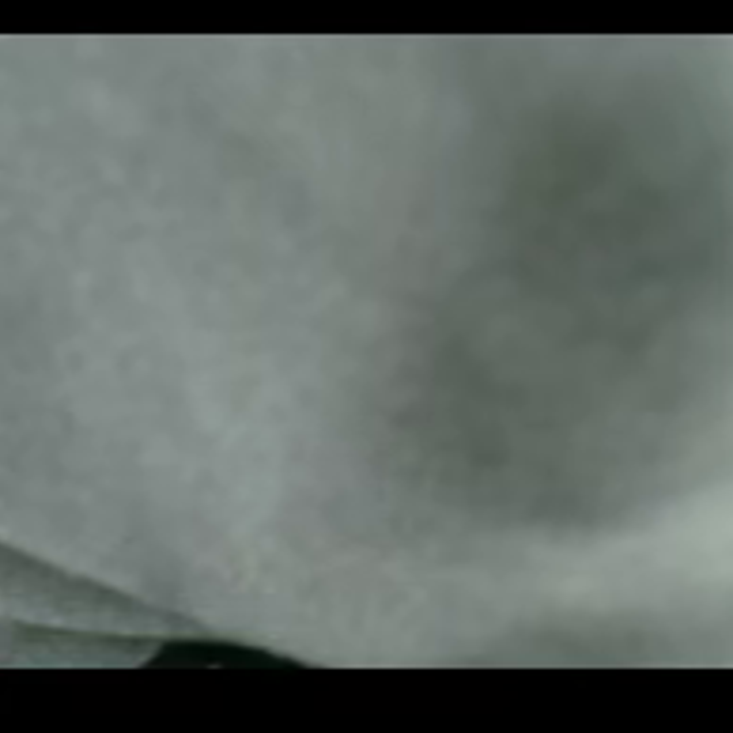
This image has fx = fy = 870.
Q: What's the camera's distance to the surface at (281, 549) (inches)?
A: about 3.7 inches
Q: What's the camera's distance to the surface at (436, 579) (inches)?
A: about 3.9 inches
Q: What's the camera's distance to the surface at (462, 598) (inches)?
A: about 3.9 inches
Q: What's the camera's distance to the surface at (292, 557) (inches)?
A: about 3.8 inches
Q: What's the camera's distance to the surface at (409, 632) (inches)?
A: about 4.0 inches
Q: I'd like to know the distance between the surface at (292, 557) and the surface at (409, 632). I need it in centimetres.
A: about 1.7 centimetres
